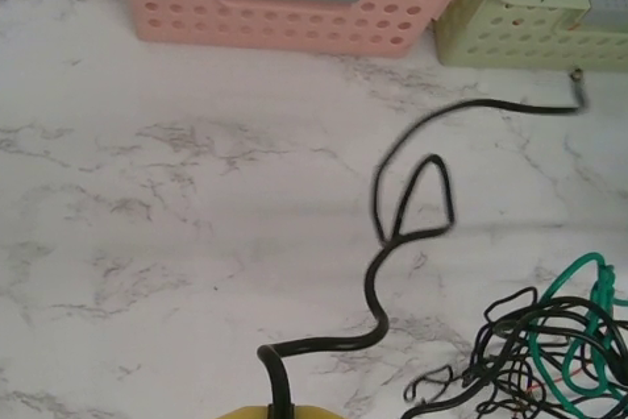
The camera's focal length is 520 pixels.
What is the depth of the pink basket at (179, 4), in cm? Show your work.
Actual size: about 19.4 cm
Edges: (130, 10), (443, 10)
Apparent size = 443 - 130 = 313 px
Distance = focal length * actual size / apparent size = 520 * 19.4 / 313 = 32.2 cm
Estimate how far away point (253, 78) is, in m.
0.355
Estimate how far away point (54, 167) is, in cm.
32.3
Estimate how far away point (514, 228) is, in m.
0.354
